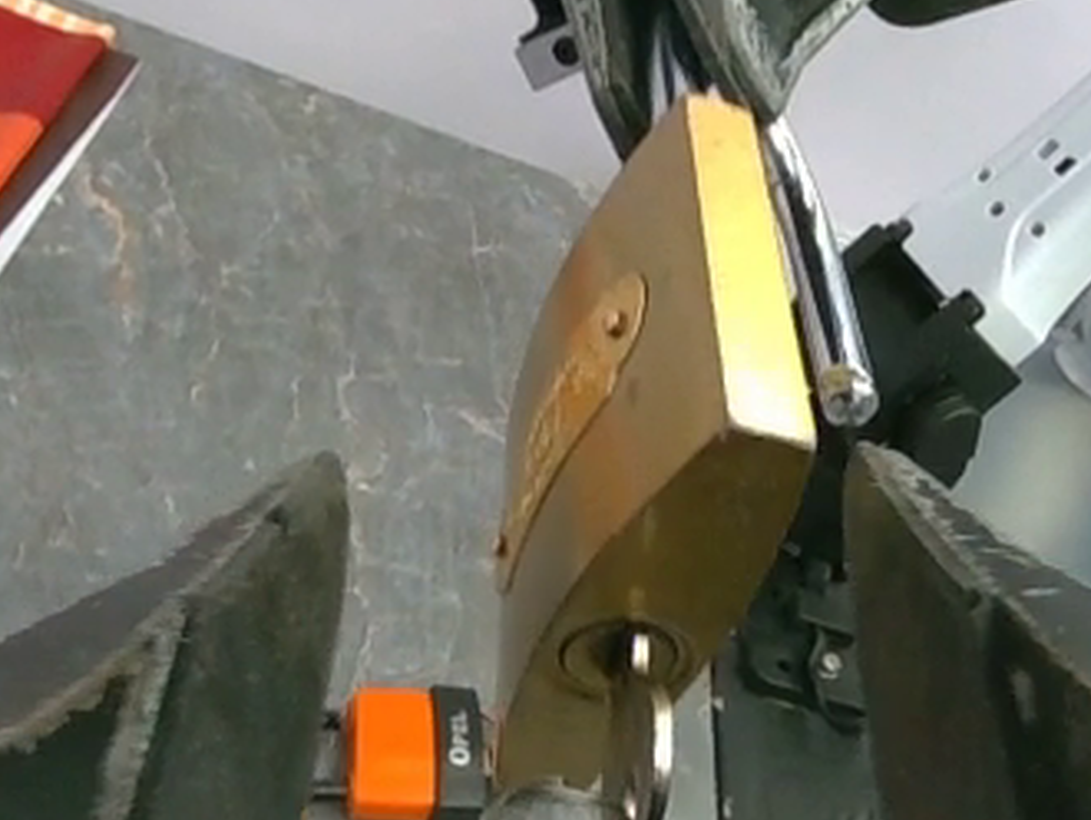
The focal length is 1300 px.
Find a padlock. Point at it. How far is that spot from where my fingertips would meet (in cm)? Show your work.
Where the fingertips would meet: pixel (596, 484), depth ~ 14.9 cm
Padlock: pixel (643, 398), depth ~ 12.0 cm
Ahead = object depth - fingertip depth = 12.0 - 14.9 = -2.9 cm
Right of the fingertips ~ 0.5 cm
Down from the fingertips ~ -1.2 cm
Distance = sqrt(ahead**2 + right**2 + down**2) = sqrt((-2.9)**2 + 0.5**2 + (-1.2)**2) = 3.2 cm
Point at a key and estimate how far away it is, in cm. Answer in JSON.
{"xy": [633, 775], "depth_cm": 12.1}
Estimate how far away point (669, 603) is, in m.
0.119
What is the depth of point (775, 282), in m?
0.121
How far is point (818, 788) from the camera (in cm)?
48.9
